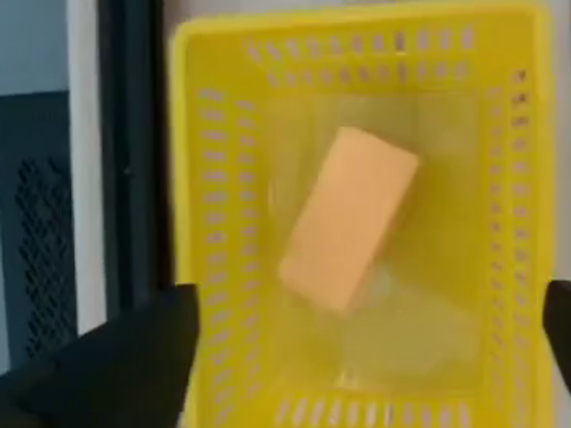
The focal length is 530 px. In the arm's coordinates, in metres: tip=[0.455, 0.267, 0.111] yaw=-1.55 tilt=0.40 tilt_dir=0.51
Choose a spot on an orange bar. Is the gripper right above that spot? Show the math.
Orange bar: pixel (349, 219)
Going straight down, the gripper lands at: (398, 263)
Error right in the picture ≈ -0.016 m
Error up in the picture ≈ 0.017 m
Picture right, in the arm's axes = (cos(yaw), sin(yaw)) = (cos(-1.55), sin(-1.55)) = (0.021, -1.000)
Picture up, in the arm's axes = (-sin(yaw), cos(yaw)) = (1.000, 0.021)
Move = error right × picture right + error up × picture up = -0.016 × (0.021, -1.000) + 0.017 × (1.000, 0.021) = (0.017, 0.016) m
Target = tip + move = (0.455, 0.267) + (0.017, 0.016) = (0.472, 0.283) m
Distance to move = √(0.017² + 0.016²) = 0.023 m
Lined up (within 0.02 m)? 0.023 ≥ 0.02, so no
